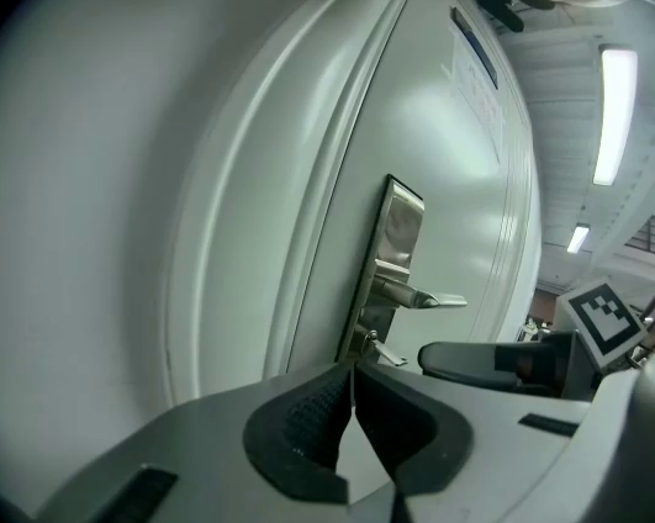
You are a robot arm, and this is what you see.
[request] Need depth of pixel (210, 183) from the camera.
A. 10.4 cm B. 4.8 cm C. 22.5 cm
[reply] A.
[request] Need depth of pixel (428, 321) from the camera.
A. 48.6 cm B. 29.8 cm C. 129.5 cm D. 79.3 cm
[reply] B.
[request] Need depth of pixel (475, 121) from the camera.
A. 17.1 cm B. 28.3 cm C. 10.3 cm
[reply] B.
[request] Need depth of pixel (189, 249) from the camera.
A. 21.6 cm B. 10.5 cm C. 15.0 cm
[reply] B.
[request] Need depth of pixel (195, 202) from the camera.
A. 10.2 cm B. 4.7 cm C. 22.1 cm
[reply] A.
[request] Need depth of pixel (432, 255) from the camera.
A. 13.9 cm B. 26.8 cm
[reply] B.
